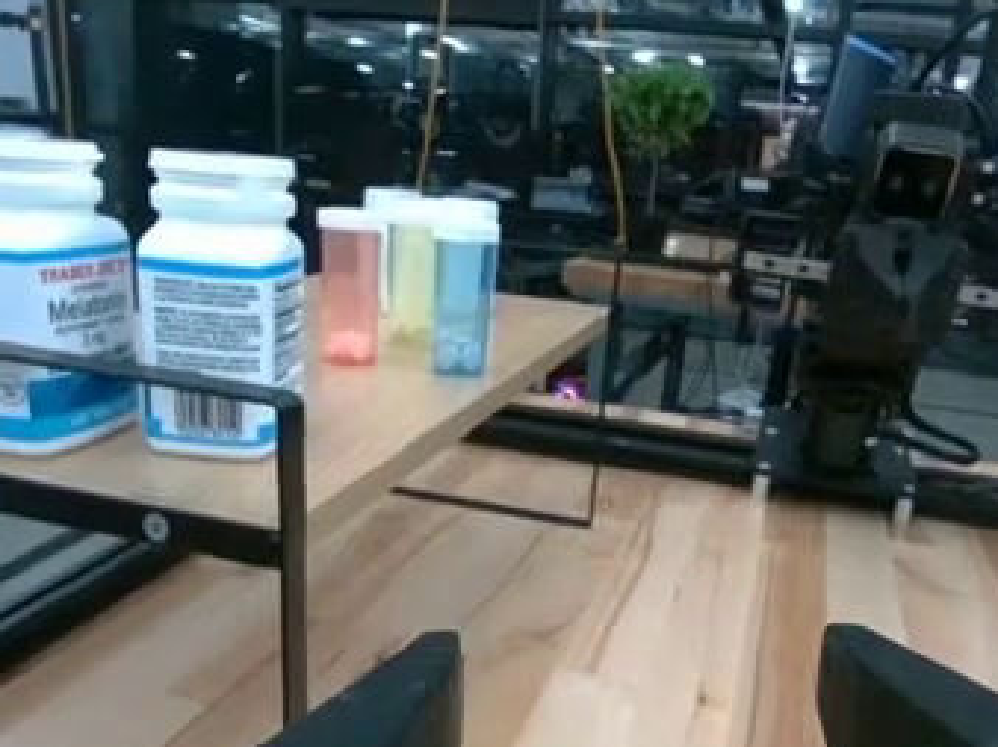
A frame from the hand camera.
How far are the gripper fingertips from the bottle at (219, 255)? about 0.196 m
